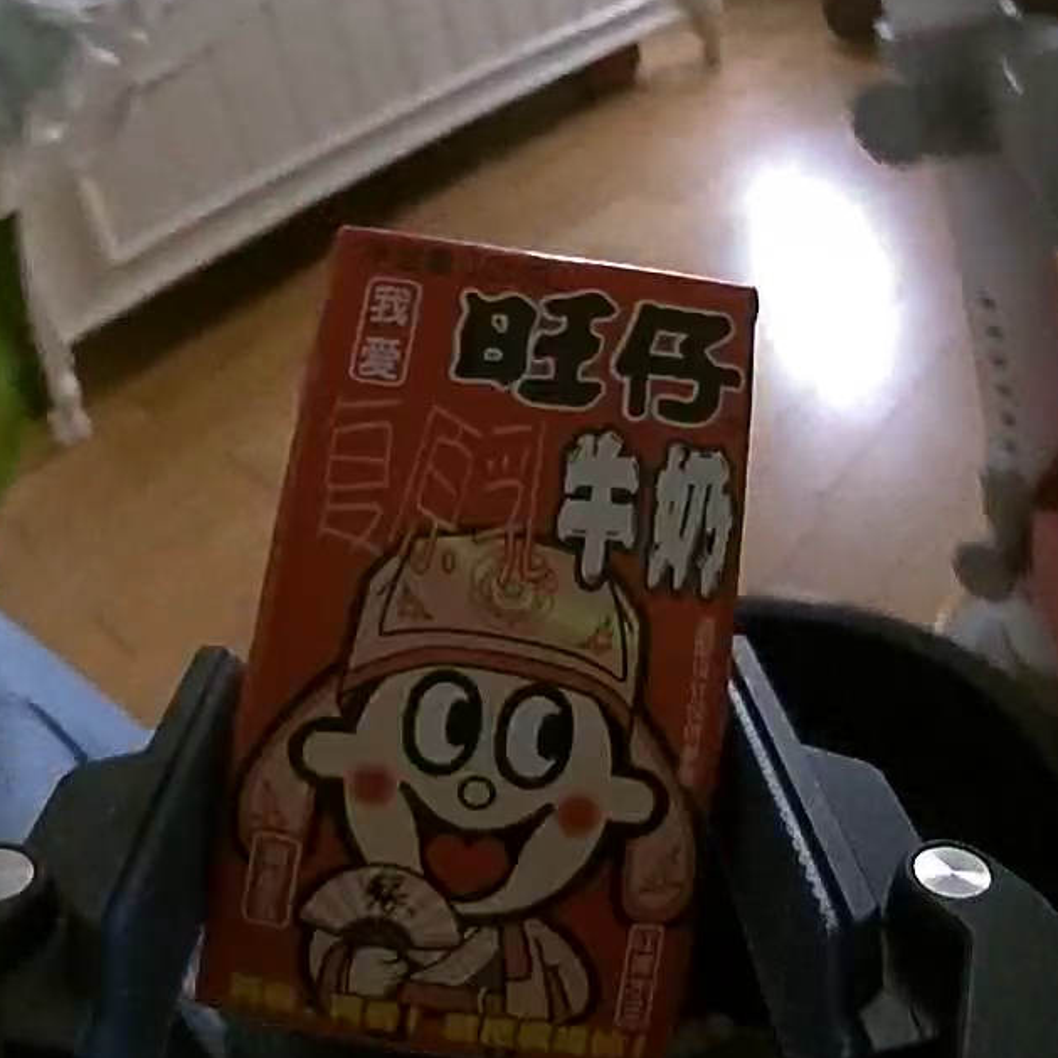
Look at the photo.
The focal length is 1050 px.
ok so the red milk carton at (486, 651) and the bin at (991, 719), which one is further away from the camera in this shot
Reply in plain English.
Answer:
For the red milk carton at (486, 651) versus the bin at (991, 719), the deeper object is the bin.
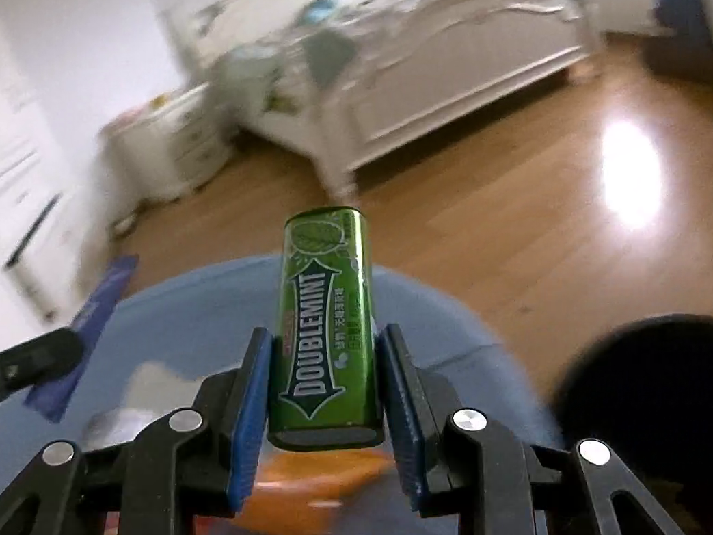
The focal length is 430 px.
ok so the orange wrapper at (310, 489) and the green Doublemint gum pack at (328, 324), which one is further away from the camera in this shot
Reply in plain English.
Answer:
For the orange wrapper at (310, 489) versus the green Doublemint gum pack at (328, 324), the deeper object is the orange wrapper.
